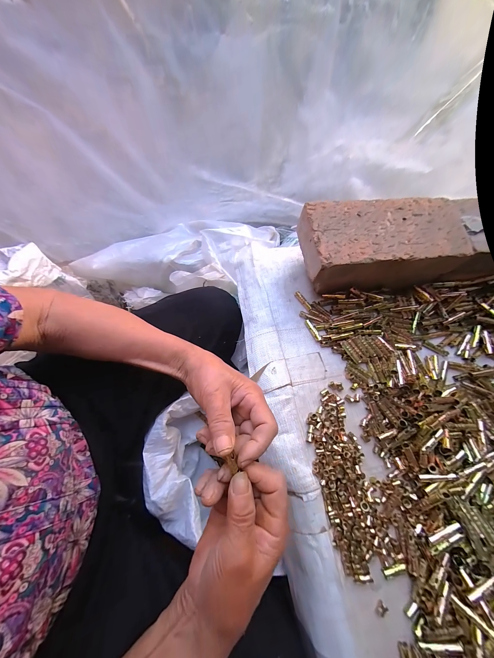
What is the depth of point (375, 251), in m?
0.305
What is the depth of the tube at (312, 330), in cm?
35.1
